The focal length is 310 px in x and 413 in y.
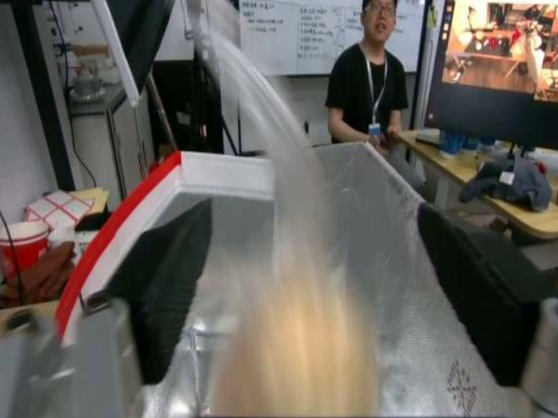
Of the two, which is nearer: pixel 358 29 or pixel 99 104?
pixel 99 104

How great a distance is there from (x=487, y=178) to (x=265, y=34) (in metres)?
1.572

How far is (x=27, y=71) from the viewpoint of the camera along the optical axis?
1066mm

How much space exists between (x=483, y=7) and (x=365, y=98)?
2.190 feet

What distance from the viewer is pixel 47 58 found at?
3.553 ft

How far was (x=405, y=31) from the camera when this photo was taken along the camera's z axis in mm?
2348

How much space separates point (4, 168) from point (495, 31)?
1611 mm

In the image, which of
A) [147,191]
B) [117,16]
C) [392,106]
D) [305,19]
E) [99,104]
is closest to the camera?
[147,191]

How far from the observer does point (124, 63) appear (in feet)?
3.148

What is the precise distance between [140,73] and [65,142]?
409 mm

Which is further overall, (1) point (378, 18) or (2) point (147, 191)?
(1) point (378, 18)

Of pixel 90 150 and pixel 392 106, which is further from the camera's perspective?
pixel 392 106

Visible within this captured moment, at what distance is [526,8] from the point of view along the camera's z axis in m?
0.996

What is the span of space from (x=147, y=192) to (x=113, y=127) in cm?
149.2

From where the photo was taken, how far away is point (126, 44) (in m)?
0.968

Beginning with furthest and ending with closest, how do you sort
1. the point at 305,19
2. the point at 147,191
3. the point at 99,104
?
the point at 305,19, the point at 99,104, the point at 147,191

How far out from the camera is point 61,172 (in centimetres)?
115.0

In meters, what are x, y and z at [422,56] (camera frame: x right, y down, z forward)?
(1.139, -0.911, 2.421)

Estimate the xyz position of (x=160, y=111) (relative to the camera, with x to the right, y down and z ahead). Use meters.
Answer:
(-0.876, -0.538, 2.323)

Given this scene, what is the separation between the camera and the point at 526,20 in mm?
1004

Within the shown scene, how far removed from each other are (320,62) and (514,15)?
4.558 ft

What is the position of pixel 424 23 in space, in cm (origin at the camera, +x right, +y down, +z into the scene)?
(113.0, -107.9, 235.5)

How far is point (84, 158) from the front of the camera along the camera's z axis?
1.473 meters
